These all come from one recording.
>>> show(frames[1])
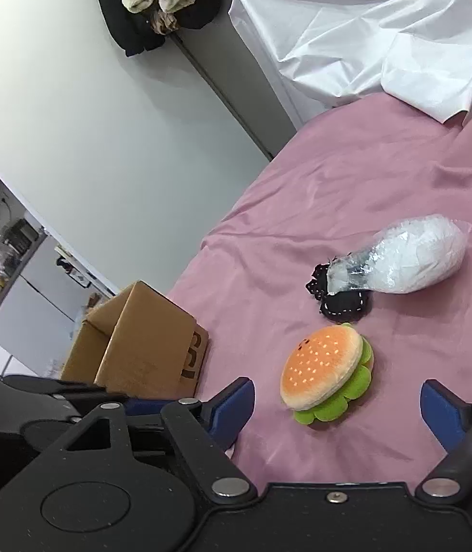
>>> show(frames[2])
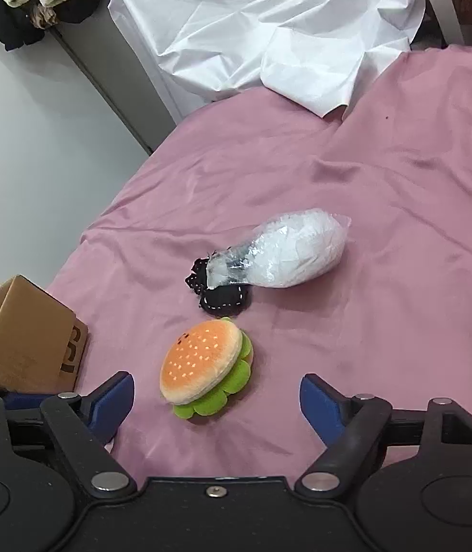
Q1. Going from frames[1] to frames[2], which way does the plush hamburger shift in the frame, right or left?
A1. left

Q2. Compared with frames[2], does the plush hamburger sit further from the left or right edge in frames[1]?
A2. left

